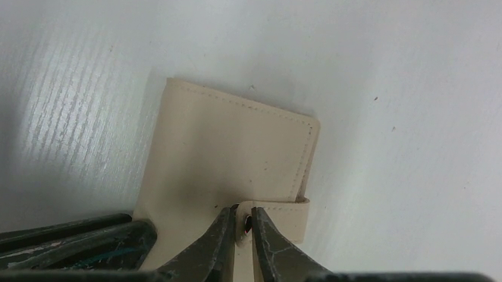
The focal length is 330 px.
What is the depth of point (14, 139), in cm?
13.9
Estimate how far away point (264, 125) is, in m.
0.154
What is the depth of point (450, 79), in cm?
18.9
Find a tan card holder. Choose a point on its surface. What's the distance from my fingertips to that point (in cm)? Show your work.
Where the fingertips would meet: pixel (242, 213), depth ≈ 15.0 cm
Tan card holder: pixel (232, 145), depth ≈ 15.3 cm
Forward = object depth - fingertip depth = 15.3 - 15.0 = 0.3 cm
Right of the fingertips ≈ -0.5 cm
Down from the fingertips ≈ -3.1 cm
Distance = √(forward² + right² + down²) = √(0.3² + (-0.5)² + (-3.1)²) = 3.2 cm
